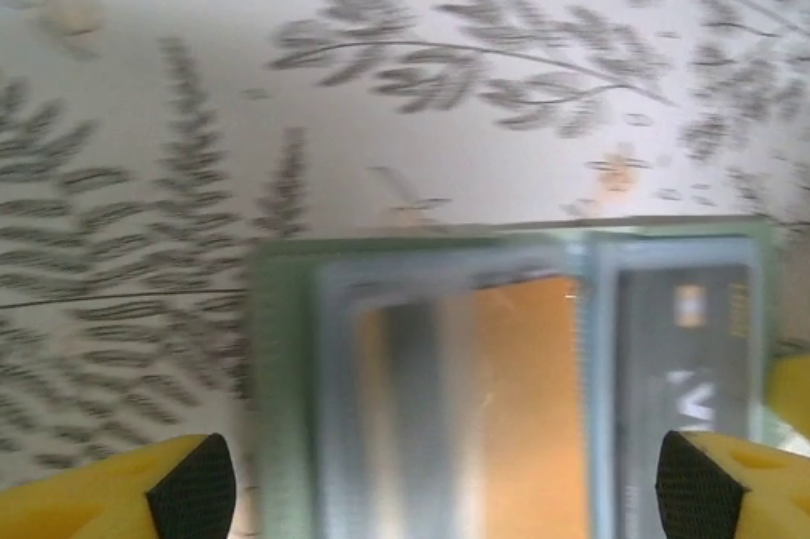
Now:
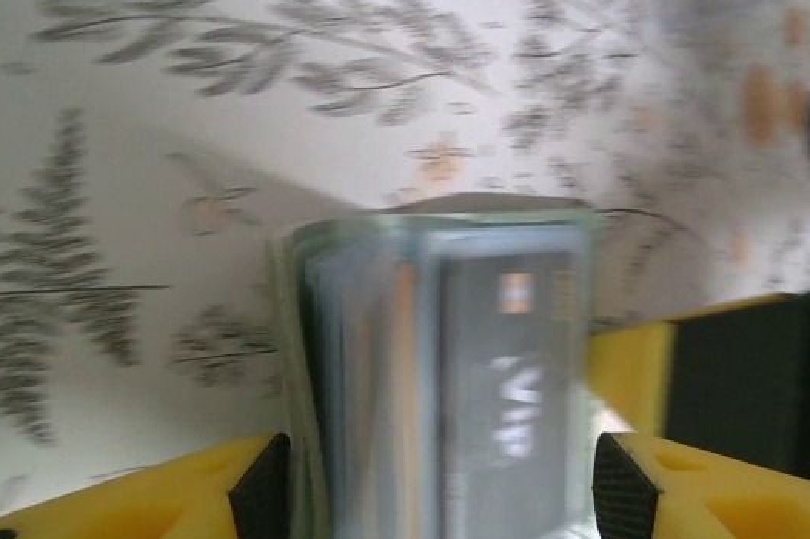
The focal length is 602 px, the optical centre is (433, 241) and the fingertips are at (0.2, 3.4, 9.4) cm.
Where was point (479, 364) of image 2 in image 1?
[654, 377]
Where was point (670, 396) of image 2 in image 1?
out of view
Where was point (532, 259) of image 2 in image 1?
[707, 272]
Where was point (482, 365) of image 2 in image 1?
[658, 378]
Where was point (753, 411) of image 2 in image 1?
out of view
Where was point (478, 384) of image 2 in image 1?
[653, 397]
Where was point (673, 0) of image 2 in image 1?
out of view
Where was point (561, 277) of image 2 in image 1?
[737, 292]
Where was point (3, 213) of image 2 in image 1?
[243, 219]
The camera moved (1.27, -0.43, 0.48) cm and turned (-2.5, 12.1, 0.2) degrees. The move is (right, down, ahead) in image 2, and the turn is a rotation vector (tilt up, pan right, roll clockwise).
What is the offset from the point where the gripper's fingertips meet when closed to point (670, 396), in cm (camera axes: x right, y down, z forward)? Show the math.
Match in image 1: out of view, so can't triangulate
Depth by eye ≈ 16.5 cm
Right of the camera = (x − centre x) × depth ÷ focal length = (670 − 433) × 16.5 ÷ 602 = 6.5 cm
Down from the camera = (y − centre y) × depth ÷ focal length = (396 − 241) × 16.5 ÷ 602 = 4.2 cm
From the fingertips = (right, down, depth) − fingertips = (6.5, 4.2, 16.5) − (0.2, 3.4, 9.4) = (6.3, 0.8, 7.1) cm
If I closed now, would that point be between the fingertips? no
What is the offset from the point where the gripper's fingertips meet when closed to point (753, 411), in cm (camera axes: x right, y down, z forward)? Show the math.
Match in image 1: out of view, so can't triangulate
Depth by eye ≈ 15.3 cm
Right of the camera = (x − centre x) × depth ÷ focal length = (753 − 433) × 15.3 ÷ 602 = 8.1 cm
Down from the camera = (y − centre y) × depth ÷ focal length = (411 − 241) × 15.3 ÷ 602 = 4.3 cm
From the fingertips = (right, down, depth) − fingertips = (8.1, 4.3, 15.3) − (0.2, 3.4, 9.4) = (7.9, 0.9, 5.9) cm
If I closed now, would that point be between the fingertips? no
